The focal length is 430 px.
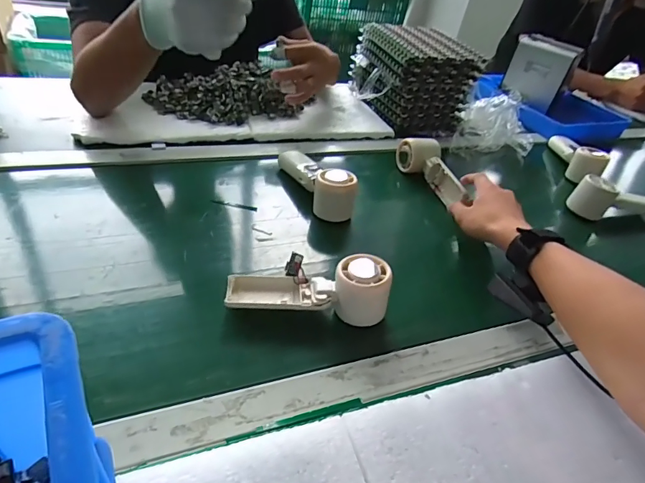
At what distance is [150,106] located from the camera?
0.761m

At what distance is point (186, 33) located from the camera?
1.608ft

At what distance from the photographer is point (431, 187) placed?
700 millimetres

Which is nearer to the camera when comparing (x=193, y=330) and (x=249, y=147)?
(x=193, y=330)

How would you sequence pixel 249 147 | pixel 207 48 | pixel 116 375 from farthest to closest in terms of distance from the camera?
pixel 249 147 → pixel 207 48 → pixel 116 375

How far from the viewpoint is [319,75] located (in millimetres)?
772

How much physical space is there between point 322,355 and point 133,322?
0.184 m

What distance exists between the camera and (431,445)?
316mm

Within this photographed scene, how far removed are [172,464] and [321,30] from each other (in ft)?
8.879

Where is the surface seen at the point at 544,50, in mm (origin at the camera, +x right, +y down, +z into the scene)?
(488, -419, 942)

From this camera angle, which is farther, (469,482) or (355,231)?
(355,231)

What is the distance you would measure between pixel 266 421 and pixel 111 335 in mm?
167

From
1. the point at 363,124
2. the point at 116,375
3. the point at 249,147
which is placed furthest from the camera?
the point at 363,124

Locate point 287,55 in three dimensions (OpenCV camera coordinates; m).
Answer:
(-0.061, -0.324, 0.748)

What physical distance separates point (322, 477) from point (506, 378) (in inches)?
7.46

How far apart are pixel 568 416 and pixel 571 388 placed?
0.031 m

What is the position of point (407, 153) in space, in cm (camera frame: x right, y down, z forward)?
(14.0, -14.5, 70.7)

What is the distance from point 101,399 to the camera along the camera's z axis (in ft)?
1.135

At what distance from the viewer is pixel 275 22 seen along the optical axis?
1027 mm

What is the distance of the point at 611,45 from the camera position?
1.320 meters

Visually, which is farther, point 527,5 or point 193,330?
point 527,5

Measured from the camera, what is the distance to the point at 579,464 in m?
0.323

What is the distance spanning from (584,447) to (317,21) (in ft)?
8.737
